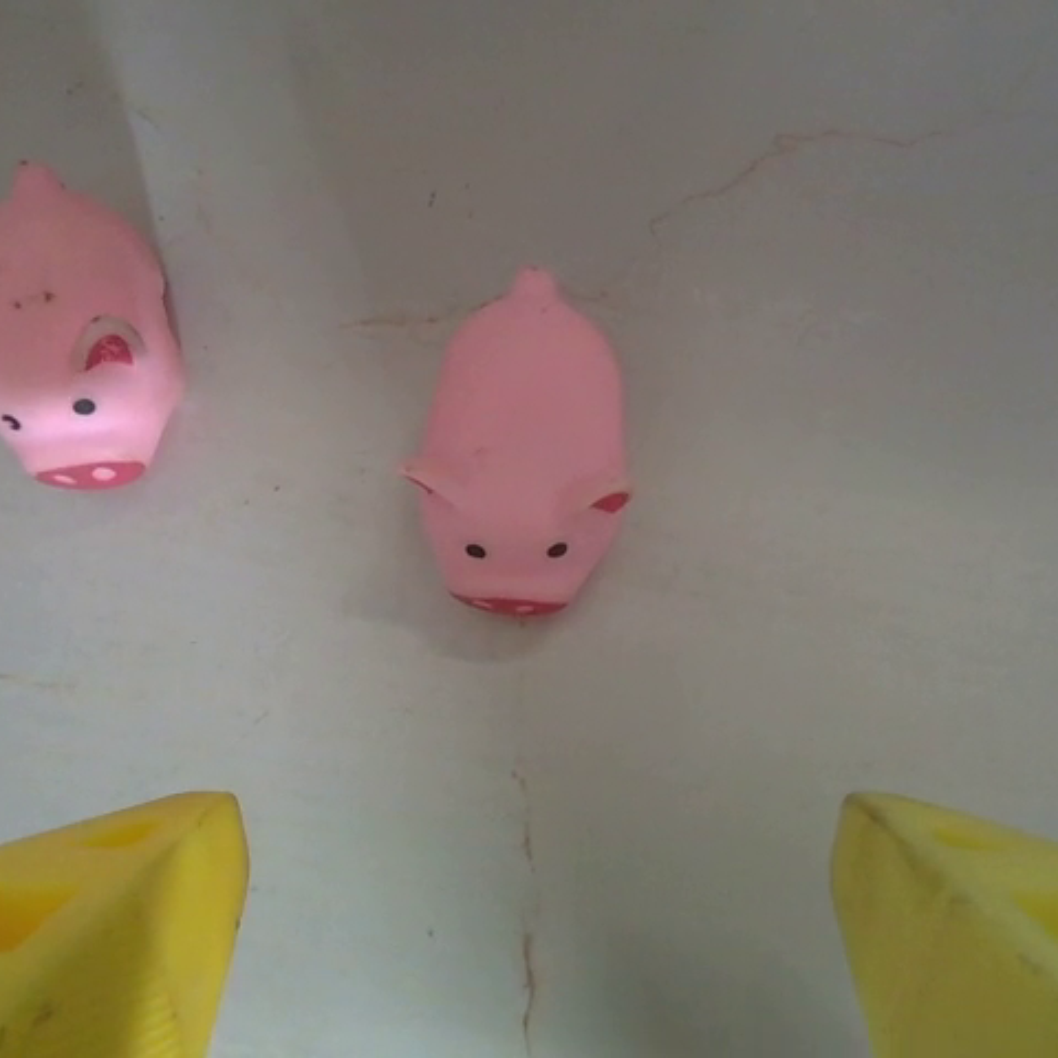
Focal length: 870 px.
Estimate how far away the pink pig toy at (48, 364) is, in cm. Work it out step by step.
Physical size ≈ 3.9 cm
Edge pixels: (1, 436), (136, 234)
Apparent size = √((136 - 1)² + (436 - 234)²) = 243 px
Depth = focal length · physical size / apparent size = 870 · 3.9 / 243 = 14.0 cm
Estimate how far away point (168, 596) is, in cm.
14.5
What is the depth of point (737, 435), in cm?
14.5
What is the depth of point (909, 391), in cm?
14.4
